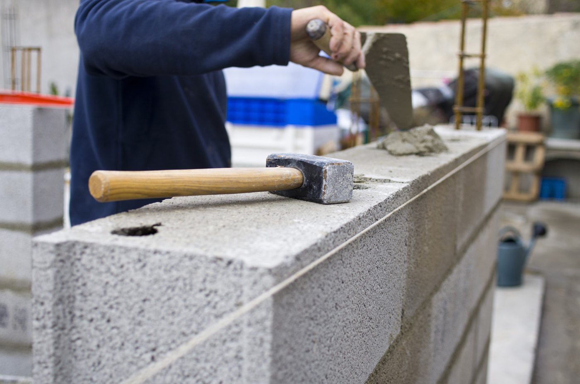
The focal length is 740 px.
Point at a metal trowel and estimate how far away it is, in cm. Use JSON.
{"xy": [379, 68], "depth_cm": 117.3}
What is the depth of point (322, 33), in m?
1.01
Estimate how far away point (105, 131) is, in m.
1.09
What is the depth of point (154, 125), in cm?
111.1
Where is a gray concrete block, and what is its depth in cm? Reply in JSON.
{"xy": [430, 243], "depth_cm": 110.4}
